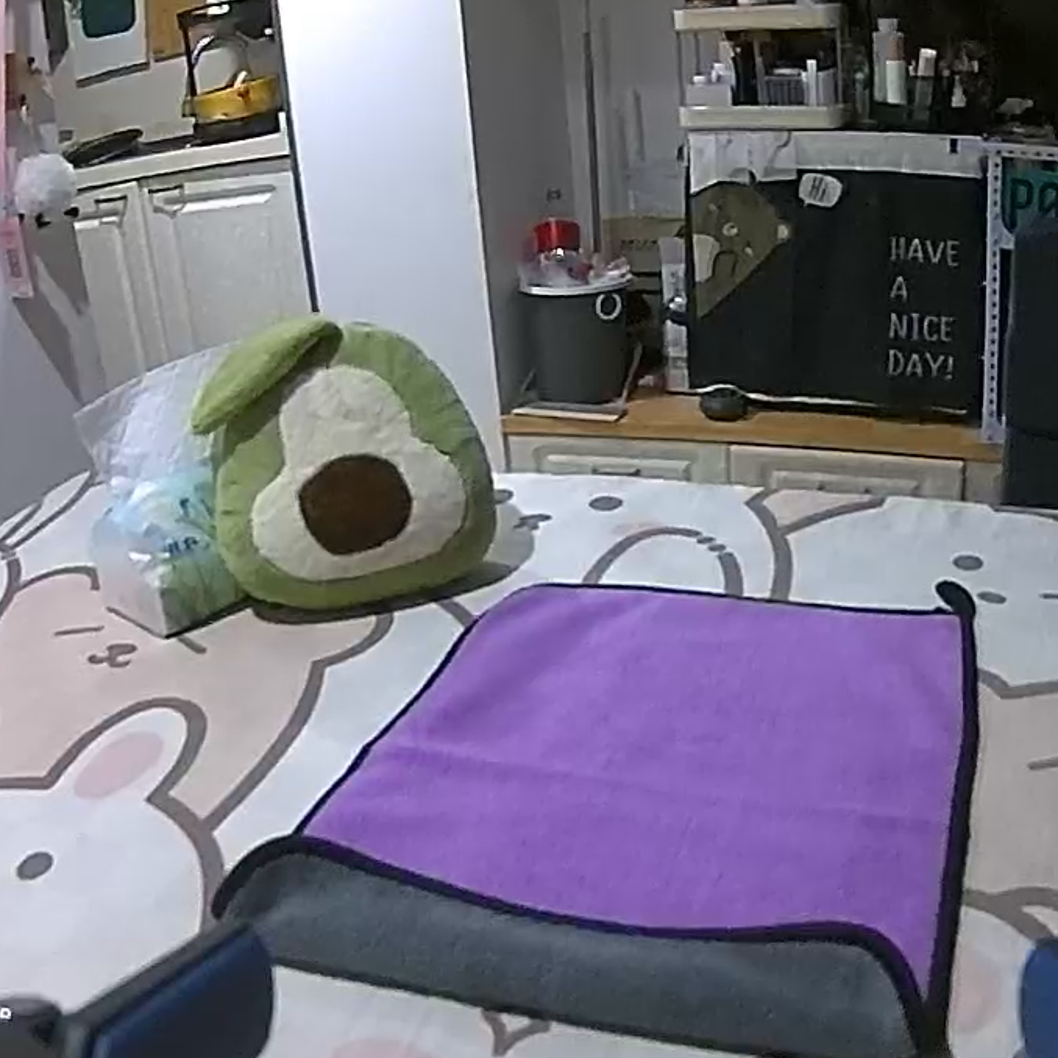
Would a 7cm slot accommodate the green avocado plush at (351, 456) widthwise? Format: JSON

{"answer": false}

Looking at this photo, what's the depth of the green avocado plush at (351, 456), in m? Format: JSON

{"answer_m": 0.697}

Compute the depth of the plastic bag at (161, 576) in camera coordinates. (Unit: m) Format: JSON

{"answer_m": 0.691}

